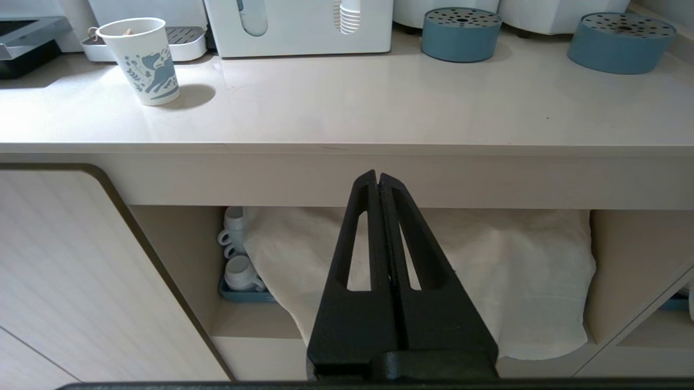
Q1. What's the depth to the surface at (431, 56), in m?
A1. Approximately 0.556 meters

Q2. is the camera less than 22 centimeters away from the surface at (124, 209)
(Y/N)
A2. N

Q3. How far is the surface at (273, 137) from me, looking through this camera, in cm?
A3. Approximately 39.3 centimeters

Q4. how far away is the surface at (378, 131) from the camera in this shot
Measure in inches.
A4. Approximately 15.7 inches

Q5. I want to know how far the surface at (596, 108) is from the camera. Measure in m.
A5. Approximately 0.430 meters

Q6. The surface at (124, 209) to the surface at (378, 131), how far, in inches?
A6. Approximately 13.9 inches

